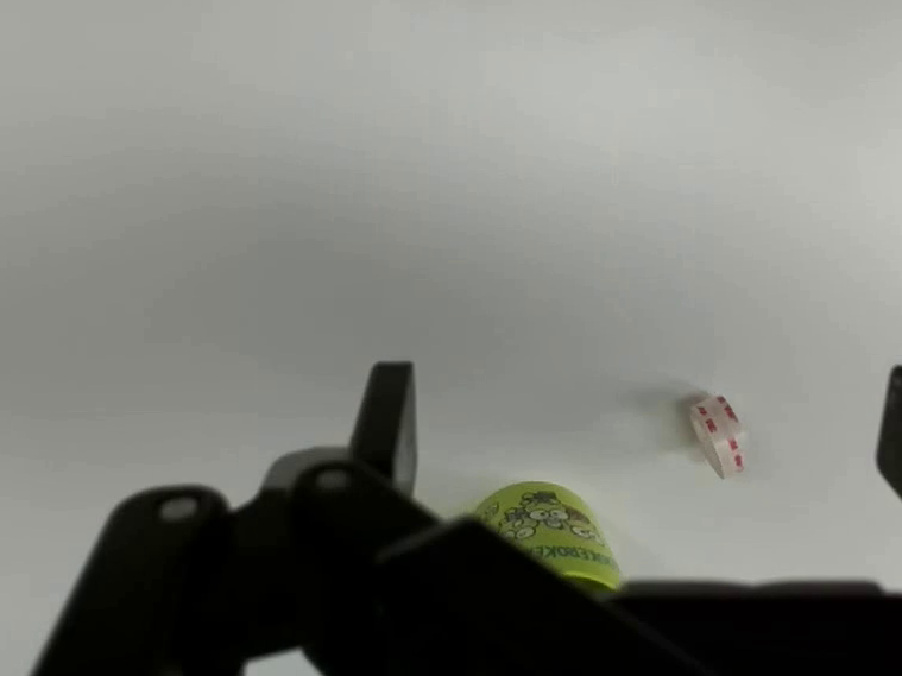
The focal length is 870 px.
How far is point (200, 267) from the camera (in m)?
0.455
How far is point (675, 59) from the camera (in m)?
0.453
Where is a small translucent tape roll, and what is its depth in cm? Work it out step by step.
Position in the image: (716, 423)
Edges: (703, 399), (739, 471)
Apparent size = √((739 − 703)² + (471 − 399)²) = 80 px
Physical size ≈ 4.3 cm
Depth = focal length × physical size / apparent size = 870 × 4.3 / 80 = 46.8 cm
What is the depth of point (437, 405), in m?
0.491
